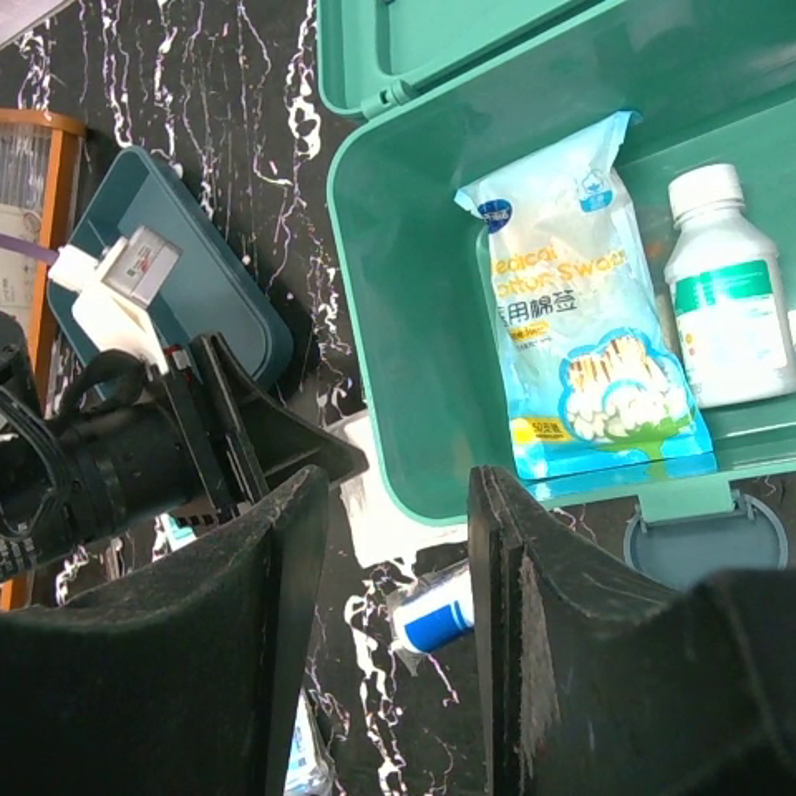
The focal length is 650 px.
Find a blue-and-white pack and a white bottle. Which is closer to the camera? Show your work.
Blue-and-white pack: pixel (599, 397), depth ≈ 29.3 cm
White bottle: pixel (723, 274), depth ≈ 26.1 cm
Comparison: 26.1 < 29.3
Closer: white bottle
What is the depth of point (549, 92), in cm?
24.8
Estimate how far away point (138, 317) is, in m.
0.308
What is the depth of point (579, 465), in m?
0.308
